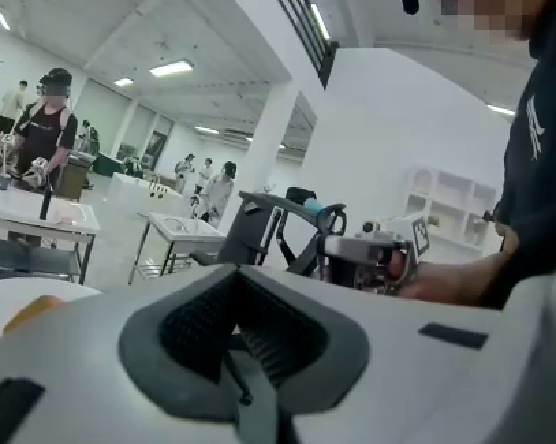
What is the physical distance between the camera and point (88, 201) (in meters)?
2.75

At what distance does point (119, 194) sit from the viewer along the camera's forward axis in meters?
3.10

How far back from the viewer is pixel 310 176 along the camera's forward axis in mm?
2717

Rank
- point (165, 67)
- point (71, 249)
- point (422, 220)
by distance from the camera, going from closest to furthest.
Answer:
point (422, 220) → point (71, 249) → point (165, 67)

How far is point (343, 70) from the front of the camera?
2541 mm

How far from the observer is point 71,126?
866 millimetres

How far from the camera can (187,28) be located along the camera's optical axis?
4.992 ft

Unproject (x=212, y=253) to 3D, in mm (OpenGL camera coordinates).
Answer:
(-632, -327, -2001)

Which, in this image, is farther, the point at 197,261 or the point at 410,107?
the point at 410,107

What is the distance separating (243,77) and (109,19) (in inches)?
87.21

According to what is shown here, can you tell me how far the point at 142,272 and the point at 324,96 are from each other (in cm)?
322.9

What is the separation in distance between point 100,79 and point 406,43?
7950mm

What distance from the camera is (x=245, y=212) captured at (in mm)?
1544

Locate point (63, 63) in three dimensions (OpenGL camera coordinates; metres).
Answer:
(-5.205, 3.580, -2.321)

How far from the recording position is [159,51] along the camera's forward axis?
208.6cm

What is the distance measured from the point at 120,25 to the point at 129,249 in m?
3.02

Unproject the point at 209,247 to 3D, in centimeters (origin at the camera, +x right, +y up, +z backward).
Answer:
(-64.2, -26.6, -193.9)

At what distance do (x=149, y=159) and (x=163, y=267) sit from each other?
3.87 m

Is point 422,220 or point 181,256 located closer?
point 422,220

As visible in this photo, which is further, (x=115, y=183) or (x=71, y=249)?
(x=115, y=183)

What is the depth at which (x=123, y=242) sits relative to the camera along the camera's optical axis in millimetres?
2368

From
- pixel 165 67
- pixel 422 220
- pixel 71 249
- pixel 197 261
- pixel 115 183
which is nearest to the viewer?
pixel 422 220

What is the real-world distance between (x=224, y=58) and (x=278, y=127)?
52.06 inches
